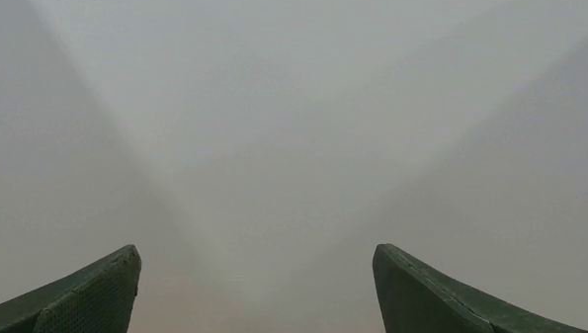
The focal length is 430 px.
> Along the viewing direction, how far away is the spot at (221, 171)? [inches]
25.2 in, roughly.
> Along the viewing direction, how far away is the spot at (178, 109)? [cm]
Somewhere near 60.8 cm.
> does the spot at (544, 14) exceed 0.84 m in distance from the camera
no
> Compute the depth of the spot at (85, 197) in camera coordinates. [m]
That's 0.629 m.
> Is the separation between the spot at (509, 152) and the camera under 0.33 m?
no
